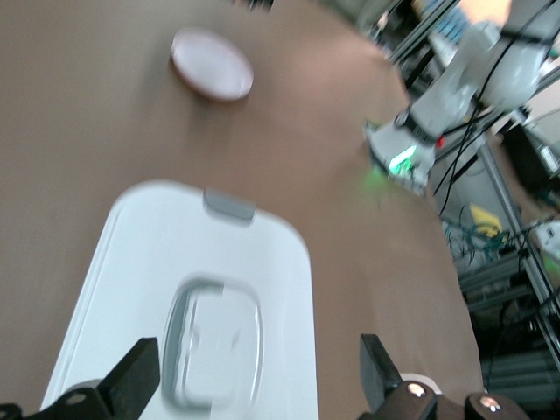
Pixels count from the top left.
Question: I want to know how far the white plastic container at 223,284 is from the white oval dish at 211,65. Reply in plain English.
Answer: About 58.3 centimeters, straight-line.

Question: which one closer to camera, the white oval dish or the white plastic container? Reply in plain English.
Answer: The white plastic container.

